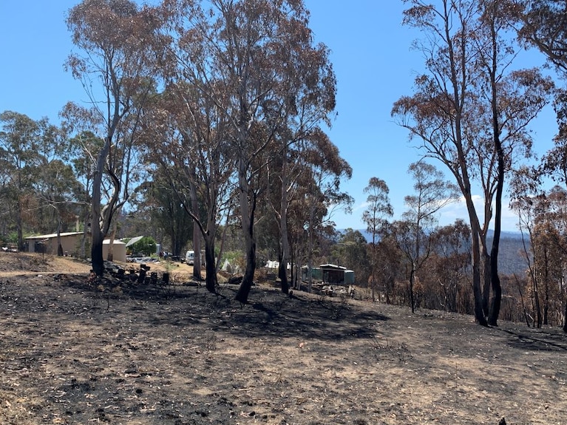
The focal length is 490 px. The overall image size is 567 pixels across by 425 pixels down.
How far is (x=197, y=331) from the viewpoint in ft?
34.0

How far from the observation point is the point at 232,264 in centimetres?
3923

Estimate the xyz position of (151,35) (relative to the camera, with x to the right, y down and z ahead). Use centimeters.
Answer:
(-472, -637, 1746)

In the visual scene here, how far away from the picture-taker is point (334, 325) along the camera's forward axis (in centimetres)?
1284

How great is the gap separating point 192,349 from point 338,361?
101 inches

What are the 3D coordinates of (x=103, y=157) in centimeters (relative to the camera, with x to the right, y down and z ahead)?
(-705, -214, 1897)

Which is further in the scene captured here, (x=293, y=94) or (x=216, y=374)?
(x=293, y=94)

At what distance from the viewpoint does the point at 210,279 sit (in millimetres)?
17187

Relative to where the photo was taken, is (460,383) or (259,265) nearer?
(460,383)

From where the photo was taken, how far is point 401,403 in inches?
242

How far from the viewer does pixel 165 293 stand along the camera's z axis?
51.6 feet

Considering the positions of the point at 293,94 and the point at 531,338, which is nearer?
the point at 531,338

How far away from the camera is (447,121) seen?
667 inches

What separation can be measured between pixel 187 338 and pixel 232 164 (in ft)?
39.3

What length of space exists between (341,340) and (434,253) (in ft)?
94.6

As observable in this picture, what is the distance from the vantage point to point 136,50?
18943 mm

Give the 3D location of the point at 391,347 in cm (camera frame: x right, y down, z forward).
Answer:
(220, 276, 999)

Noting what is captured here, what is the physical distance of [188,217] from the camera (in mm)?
46169

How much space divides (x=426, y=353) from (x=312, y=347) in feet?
7.36

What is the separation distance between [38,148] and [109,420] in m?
39.8

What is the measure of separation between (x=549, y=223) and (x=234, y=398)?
2321 centimetres

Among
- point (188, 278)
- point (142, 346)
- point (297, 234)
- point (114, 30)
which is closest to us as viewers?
point (142, 346)

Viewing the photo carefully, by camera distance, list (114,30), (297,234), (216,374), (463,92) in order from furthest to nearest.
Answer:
(297,234), (114,30), (463,92), (216,374)
